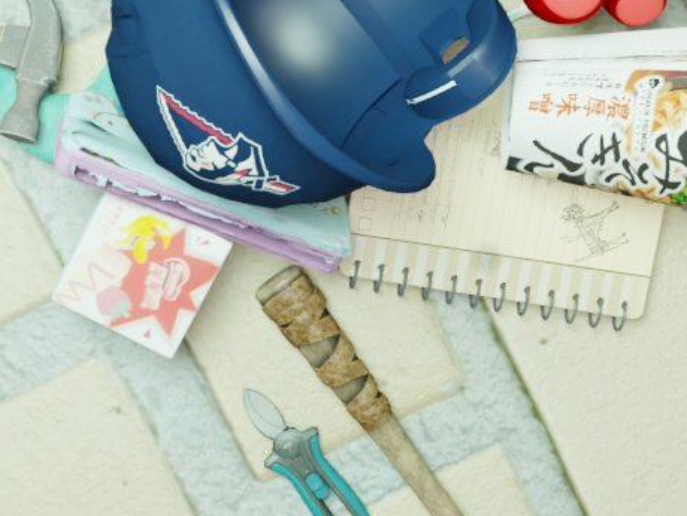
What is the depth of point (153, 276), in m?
0.913
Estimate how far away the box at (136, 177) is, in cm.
92.7
